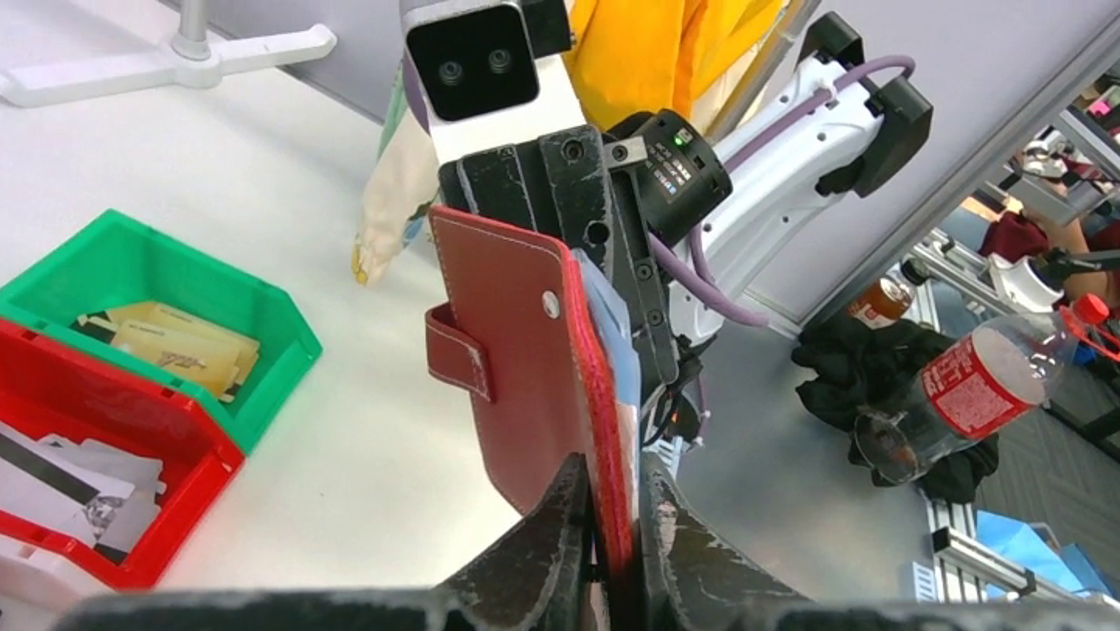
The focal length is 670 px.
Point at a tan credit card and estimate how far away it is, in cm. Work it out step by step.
Location: (198, 358)
Edge pixels: (124, 322), (236, 376)
Apparent span = sqrt((236 - 124)^2 + (376 - 322)^2) = 124 px
Actual span: about 9.4 cm
Distance = focal length * actual span / apparent span = 670 * 9.4 / 124 = 50.8 cm
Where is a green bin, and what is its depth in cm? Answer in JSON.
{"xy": [120, 264], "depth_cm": 52.2}
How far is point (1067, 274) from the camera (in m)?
1.39
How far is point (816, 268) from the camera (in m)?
0.94
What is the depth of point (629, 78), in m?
0.54
